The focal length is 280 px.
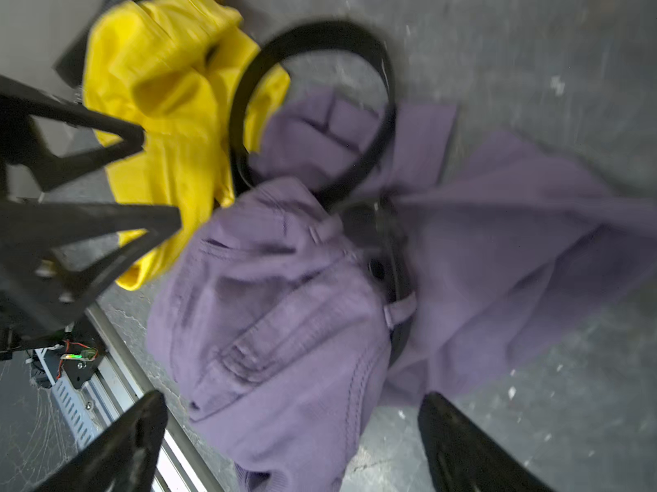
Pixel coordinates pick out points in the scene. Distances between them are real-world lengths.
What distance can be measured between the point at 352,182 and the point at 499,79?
166 millimetres

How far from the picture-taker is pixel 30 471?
0.364 meters

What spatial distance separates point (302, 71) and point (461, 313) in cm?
32.2

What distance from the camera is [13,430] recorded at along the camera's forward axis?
38.8 centimetres

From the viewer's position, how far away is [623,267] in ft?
0.693

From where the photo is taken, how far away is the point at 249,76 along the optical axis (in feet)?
1.121

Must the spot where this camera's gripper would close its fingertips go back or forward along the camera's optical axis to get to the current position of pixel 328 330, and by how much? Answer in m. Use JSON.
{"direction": "forward", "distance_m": 0.100}

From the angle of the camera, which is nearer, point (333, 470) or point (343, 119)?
point (333, 470)

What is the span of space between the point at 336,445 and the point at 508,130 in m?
0.289

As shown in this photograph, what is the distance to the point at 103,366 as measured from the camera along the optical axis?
1.174 feet

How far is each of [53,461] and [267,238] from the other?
18.61 inches

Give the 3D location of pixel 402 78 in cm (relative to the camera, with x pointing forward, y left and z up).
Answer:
(31.5, -7.9, 17.3)

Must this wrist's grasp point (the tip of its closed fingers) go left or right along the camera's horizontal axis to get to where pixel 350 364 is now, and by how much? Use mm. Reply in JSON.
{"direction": "right", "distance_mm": 24}

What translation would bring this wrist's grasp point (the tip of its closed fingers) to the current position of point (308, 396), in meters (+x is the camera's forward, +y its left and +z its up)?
(0.087, 0.004, -0.042)

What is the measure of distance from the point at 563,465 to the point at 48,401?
0.624 metres

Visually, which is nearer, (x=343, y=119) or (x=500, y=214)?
(x=500, y=214)

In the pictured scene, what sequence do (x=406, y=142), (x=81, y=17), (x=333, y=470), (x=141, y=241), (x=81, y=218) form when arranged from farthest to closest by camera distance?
(x=81, y=17) → (x=406, y=142) → (x=333, y=470) → (x=141, y=241) → (x=81, y=218)

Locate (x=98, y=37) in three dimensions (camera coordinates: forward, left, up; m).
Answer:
(0.294, 0.270, 0.229)

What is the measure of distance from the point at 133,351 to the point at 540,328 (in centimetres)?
44.8

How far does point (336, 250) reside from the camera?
0.721ft

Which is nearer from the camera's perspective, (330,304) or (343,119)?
(330,304)

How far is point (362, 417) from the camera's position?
0.186 m

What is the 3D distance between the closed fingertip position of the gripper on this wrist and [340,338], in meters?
0.096

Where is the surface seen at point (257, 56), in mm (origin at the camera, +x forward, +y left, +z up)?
(340, 92, 223)

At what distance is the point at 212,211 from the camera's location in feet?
1.042

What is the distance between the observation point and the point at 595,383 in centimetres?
23.0

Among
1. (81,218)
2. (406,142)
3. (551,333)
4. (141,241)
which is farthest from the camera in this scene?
(406,142)
